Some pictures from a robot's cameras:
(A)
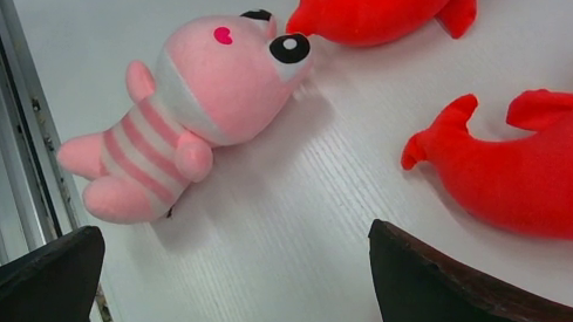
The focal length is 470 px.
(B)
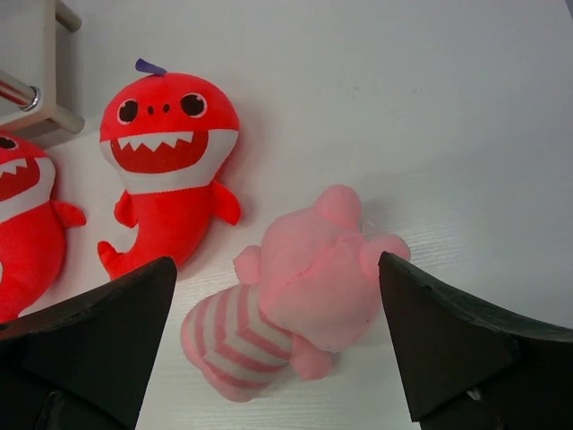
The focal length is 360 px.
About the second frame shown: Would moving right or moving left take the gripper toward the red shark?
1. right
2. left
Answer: 2
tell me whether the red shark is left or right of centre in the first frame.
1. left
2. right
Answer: 2
